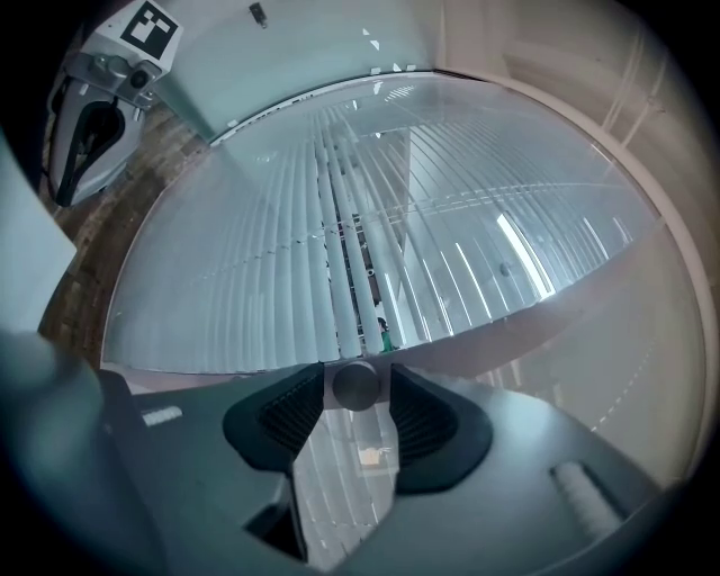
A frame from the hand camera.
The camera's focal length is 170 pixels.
The image puts the blind slats at (371, 260) at a depth of 6.6 in.
In this photo, of the point at (324, 250) and the small round metal knob at (357, 386), the more distant one is the point at (324, 250).
As the crow flies, the point at (275, 194) to the small round metal knob at (357, 386) is 11.7 in.
Between the point at (311, 254) and the point at (453, 133), the nearer to the camera turns out to be the point at (311, 254).
The range from the camera to the point at (235, 331) is 6.2 in.
A straight line from the blind slats at (371, 260) to the point at (311, 254) would be 2.7 in long.
